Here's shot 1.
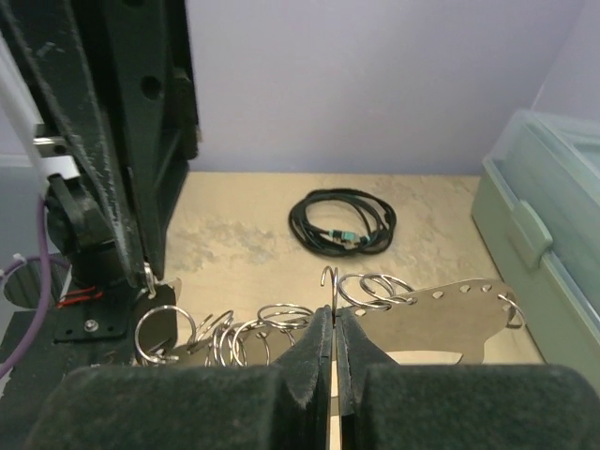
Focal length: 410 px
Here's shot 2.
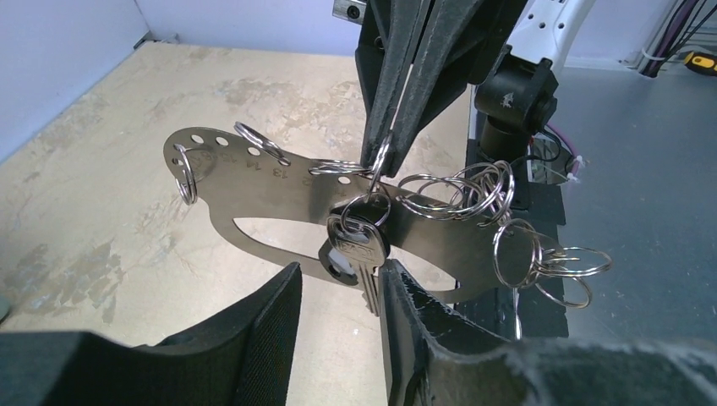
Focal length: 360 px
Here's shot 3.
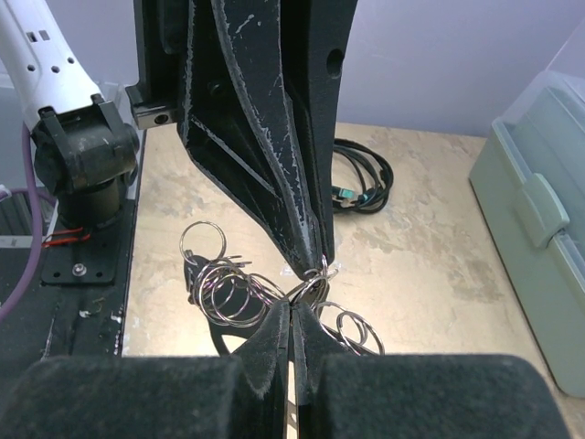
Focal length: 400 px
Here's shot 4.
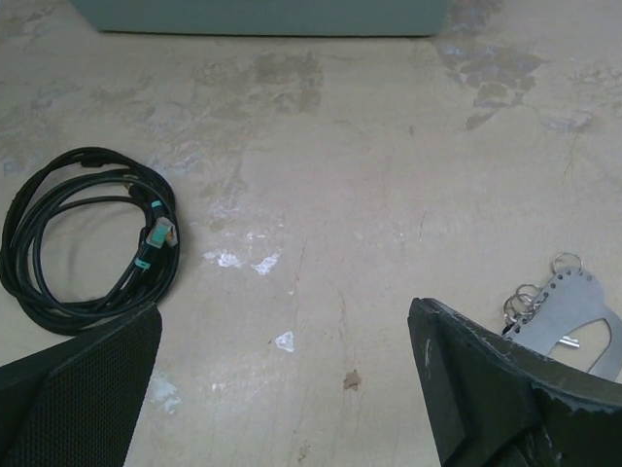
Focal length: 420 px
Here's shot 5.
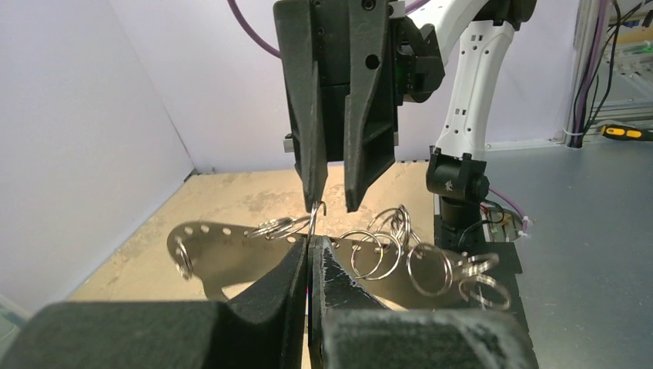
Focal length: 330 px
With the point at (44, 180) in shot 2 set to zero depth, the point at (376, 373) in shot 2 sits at -18cm.
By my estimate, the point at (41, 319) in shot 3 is 38cm from the camera.
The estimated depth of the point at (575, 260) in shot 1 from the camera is 45cm.
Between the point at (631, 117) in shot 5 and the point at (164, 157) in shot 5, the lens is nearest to the point at (631, 117) in shot 5.
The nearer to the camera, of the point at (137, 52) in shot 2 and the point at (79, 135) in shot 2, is the point at (79, 135) in shot 2.
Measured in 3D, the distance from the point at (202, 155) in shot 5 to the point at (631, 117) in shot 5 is 113cm.
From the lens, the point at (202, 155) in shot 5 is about 104cm away.
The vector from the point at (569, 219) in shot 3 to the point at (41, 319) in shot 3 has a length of 58cm.
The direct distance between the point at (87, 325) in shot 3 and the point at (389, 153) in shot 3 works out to 55cm.
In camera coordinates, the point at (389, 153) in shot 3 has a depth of 72cm.
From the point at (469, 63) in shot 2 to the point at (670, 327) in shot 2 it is 38cm.
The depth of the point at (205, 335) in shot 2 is 7cm.
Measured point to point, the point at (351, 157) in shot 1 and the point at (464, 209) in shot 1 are 25cm apart.
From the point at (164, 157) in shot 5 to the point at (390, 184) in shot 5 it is 66cm.
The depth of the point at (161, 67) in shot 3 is 15cm.
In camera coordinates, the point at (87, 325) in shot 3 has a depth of 39cm.
